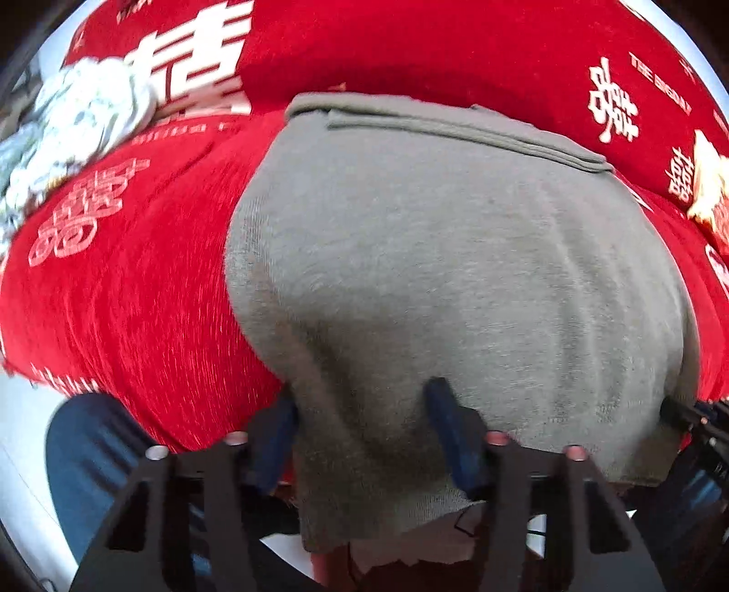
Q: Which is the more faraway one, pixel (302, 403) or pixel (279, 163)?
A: Pixel (279, 163) is the farther one.
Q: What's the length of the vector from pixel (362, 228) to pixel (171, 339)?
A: Close to 12.5 centimeters.
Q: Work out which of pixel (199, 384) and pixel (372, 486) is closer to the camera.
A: The nearer one is pixel (372, 486).
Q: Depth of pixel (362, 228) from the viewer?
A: 14.4 centimeters or so.
